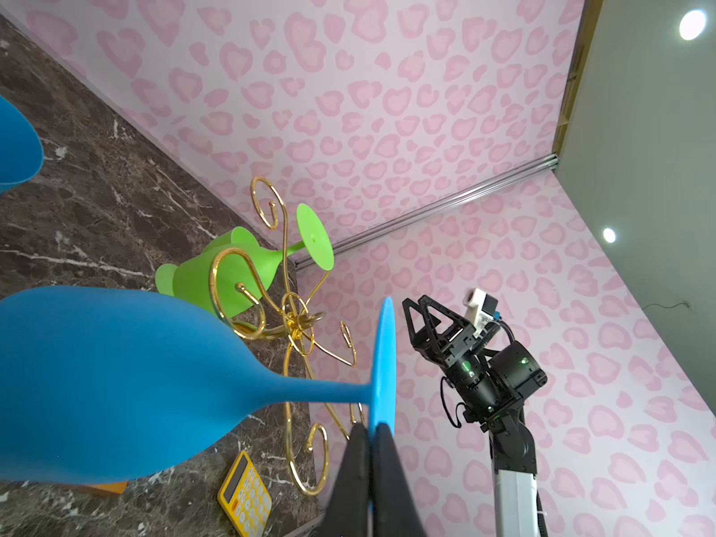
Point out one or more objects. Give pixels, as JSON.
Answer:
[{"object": "blue wine glass", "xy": [89, 381]}, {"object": "wine glass rack", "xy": [296, 320]}]

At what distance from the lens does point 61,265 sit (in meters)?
0.412

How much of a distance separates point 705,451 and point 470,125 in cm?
87.3

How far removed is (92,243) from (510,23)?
0.866 m

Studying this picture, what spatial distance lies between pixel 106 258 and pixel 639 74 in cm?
253.7

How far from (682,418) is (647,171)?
1819mm

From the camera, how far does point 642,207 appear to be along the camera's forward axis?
193.3 cm

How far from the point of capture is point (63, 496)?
0.339 meters

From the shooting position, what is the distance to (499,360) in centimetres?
46.9

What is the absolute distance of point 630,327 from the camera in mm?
737

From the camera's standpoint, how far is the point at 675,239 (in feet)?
5.818

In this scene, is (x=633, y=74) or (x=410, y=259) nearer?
(x=410, y=259)

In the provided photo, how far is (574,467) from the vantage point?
0.675m

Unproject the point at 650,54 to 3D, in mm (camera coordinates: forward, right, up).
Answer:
(1556, 1588, 1082)

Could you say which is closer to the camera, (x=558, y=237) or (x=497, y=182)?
(x=558, y=237)

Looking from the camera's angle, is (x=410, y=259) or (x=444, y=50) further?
(x=410, y=259)

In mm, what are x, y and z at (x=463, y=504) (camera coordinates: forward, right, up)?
(721, 260, -538)

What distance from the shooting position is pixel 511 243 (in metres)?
0.922
